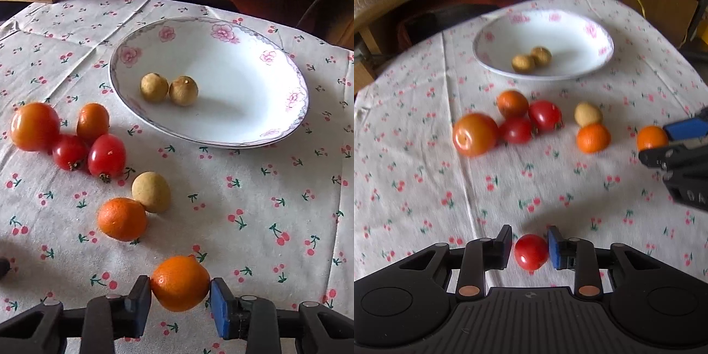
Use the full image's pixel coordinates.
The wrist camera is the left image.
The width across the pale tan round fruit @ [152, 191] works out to 0.031 m.
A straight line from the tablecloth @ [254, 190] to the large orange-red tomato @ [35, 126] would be 0.182 m long.
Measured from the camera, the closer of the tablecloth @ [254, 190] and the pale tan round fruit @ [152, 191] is the pale tan round fruit.
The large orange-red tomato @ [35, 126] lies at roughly 0.190 m from the camera.
